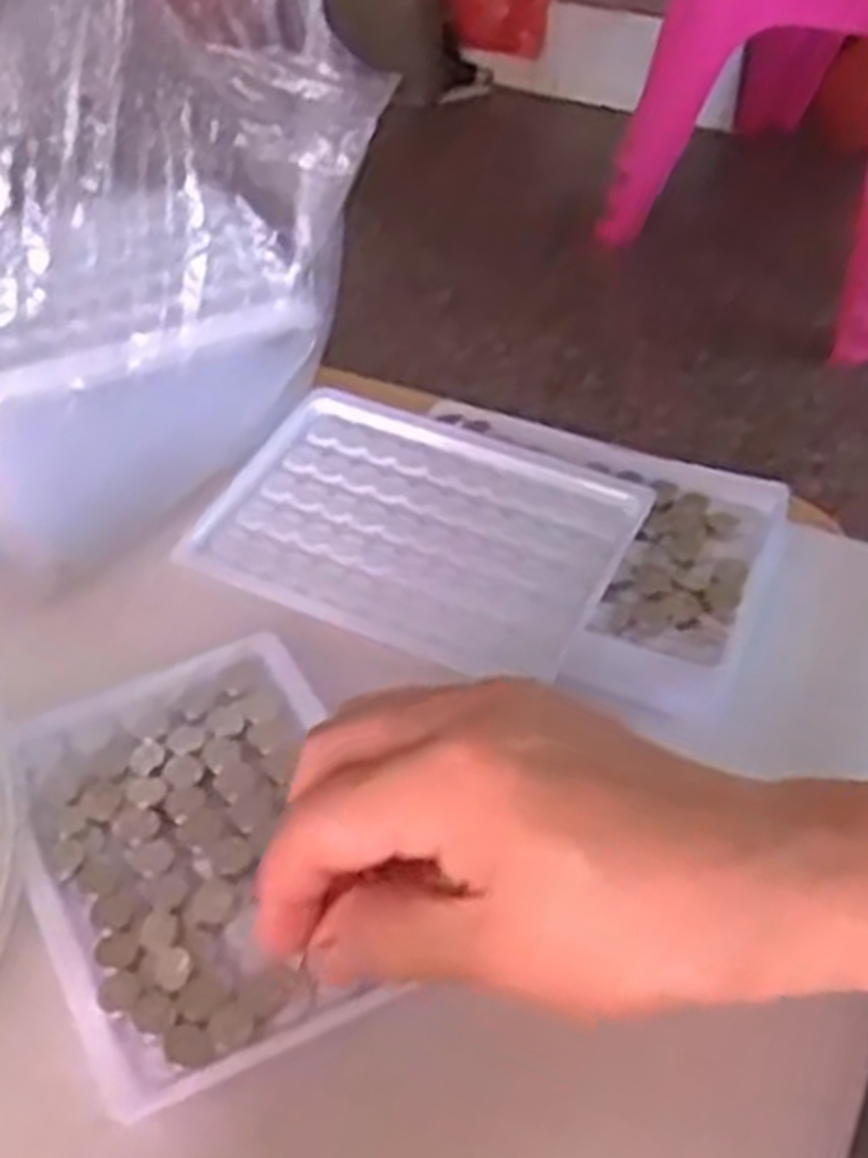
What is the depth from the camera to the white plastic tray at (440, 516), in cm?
46.2
